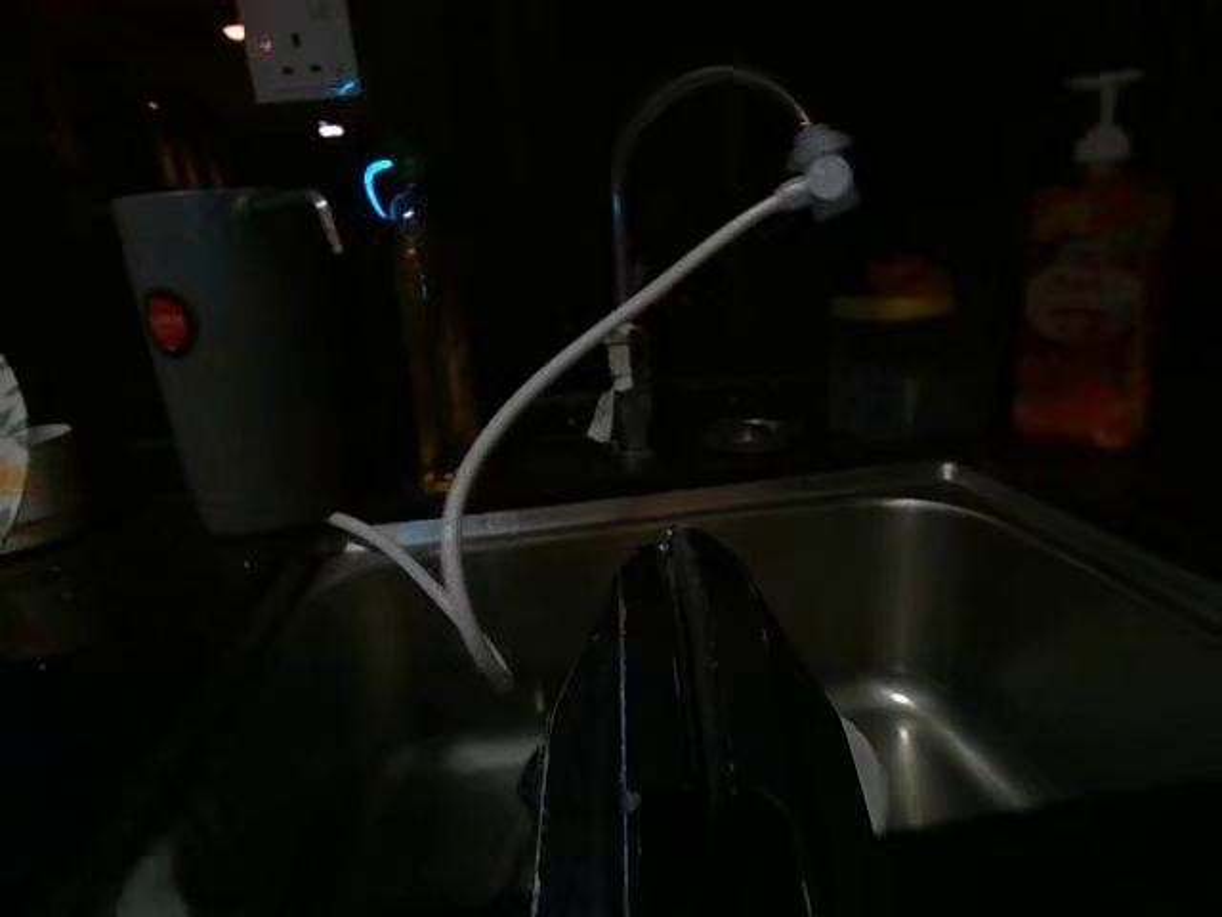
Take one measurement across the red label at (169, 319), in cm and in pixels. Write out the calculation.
Physical size ≈ 4.0 cm
Opposite edges: (164, 294), (176, 354)
Apparent size = √((176 − 164)² + (354 − 294)²) = 61 px
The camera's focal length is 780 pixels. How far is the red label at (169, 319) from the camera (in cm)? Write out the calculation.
Distance = focal length × physical size ÷ apparent size = 780 × 4.0 ÷ 61 = 51.1 cm
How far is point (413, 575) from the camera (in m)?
0.57
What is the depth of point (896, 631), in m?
0.62
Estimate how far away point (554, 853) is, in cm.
6.2
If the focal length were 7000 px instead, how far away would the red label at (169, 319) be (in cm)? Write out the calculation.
Distance = focal length × physical size ÷ apparent size = 7000 × 4.0 ÷ 61 = 459.0 cm
